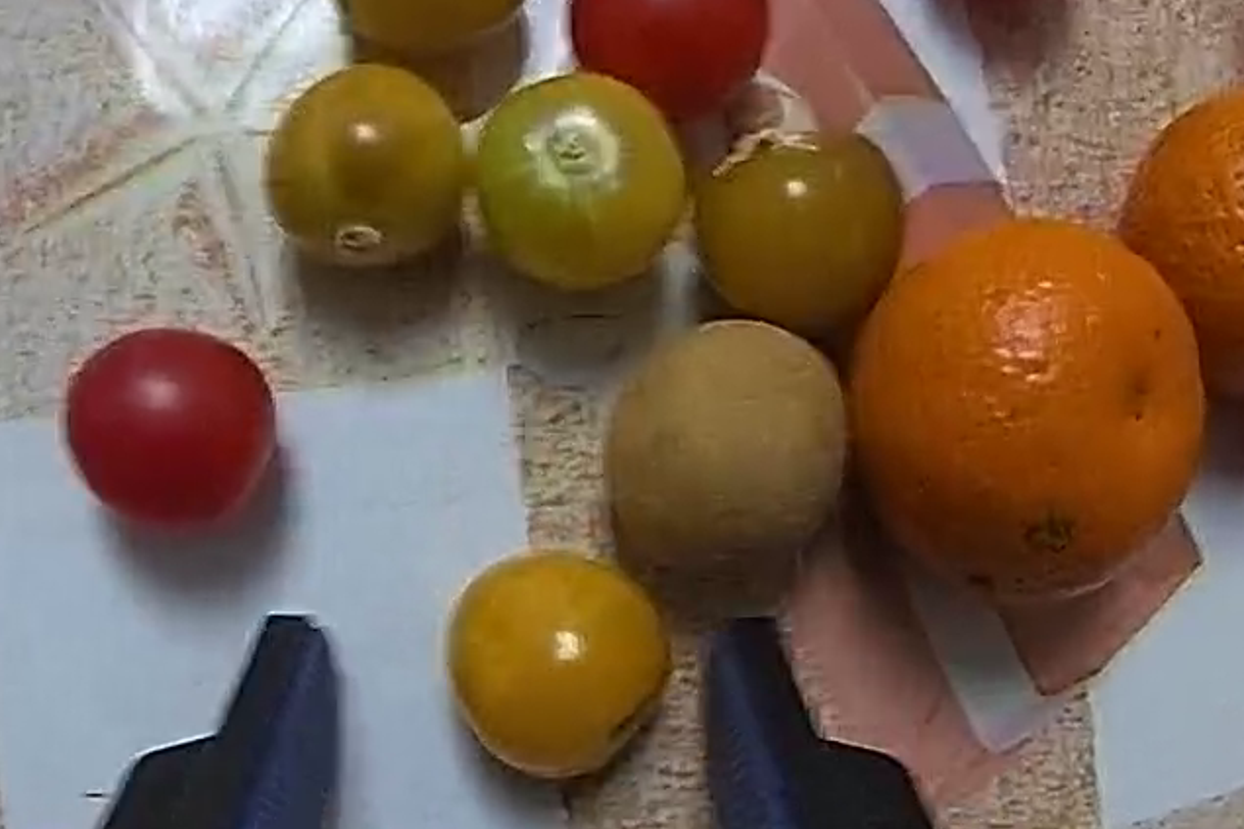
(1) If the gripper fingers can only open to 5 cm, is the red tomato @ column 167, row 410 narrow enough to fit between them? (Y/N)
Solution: Y
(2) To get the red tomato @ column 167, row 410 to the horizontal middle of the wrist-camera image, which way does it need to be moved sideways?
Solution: right
